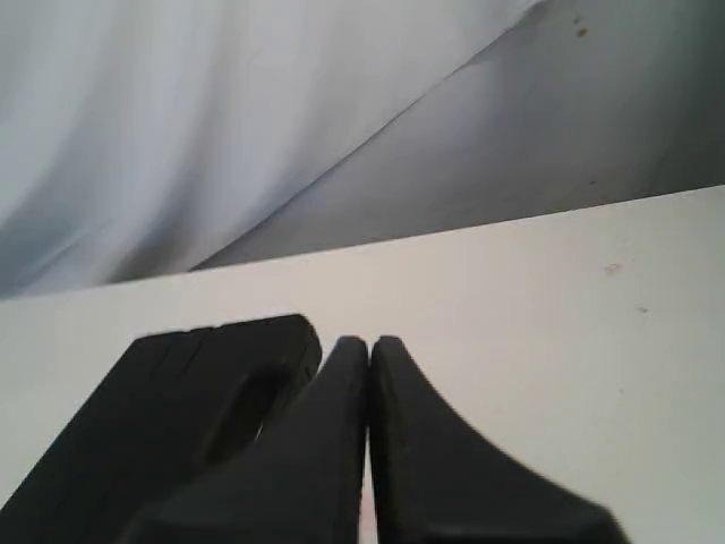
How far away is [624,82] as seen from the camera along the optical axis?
0.840 meters

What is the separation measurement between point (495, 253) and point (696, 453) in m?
0.305

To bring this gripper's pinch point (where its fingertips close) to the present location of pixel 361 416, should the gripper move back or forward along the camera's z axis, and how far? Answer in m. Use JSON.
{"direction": "back", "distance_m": 0.027}

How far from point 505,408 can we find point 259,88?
63.9 centimetres

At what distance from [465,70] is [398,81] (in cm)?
10.3

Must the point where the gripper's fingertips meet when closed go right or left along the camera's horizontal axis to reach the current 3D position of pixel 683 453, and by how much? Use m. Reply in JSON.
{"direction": "right", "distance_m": 0.222}

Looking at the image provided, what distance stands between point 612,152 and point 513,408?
591 mm

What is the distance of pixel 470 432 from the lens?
7.9 centimetres

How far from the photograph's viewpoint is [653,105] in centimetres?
85.3

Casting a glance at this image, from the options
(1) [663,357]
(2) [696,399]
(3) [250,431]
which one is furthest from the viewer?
(3) [250,431]

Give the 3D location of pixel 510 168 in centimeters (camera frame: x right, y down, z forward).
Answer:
(25.0, -13.5, 93.9)

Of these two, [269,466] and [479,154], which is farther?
[479,154]

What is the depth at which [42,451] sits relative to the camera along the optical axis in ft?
1.926

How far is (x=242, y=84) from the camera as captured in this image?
2.907ft

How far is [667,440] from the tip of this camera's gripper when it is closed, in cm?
37.1

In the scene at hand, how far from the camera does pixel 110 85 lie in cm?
88.3

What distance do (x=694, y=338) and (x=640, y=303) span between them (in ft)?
0.194

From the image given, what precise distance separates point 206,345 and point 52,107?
0.568 metres

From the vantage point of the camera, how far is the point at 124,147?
94.3cm

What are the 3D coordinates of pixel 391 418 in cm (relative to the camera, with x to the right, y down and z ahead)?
(0.4, 2.5, 8.3)

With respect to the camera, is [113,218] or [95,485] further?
[113,218]

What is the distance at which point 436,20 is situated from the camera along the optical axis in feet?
2.682

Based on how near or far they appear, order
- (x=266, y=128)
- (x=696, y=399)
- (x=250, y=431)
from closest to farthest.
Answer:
(x=696, y=399), (x=250, y=431), (x=266, y=128)

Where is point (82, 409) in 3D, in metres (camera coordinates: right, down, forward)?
(-0.271, 0.156, 0.548)

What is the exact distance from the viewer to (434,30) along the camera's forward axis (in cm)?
82.6

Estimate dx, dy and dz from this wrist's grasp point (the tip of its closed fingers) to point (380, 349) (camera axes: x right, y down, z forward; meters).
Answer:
(0.002, -0.014, -0.012)

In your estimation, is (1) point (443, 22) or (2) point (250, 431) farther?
(1) point (443, 22)
